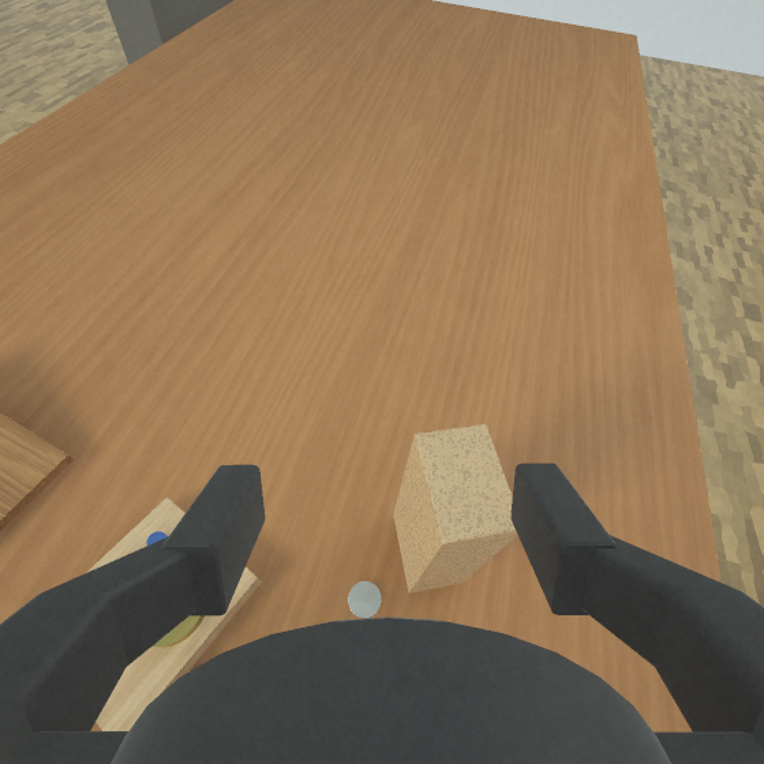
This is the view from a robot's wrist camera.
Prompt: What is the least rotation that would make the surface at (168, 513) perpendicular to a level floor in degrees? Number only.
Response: 90

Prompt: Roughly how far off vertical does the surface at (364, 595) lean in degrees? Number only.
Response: 90

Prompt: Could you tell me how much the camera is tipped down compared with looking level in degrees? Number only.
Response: 55

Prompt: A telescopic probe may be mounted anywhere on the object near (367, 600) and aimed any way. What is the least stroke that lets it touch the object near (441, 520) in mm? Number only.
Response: 21

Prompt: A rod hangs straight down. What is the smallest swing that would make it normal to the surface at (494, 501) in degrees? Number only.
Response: 0

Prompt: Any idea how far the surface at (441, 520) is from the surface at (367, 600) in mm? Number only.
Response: 147

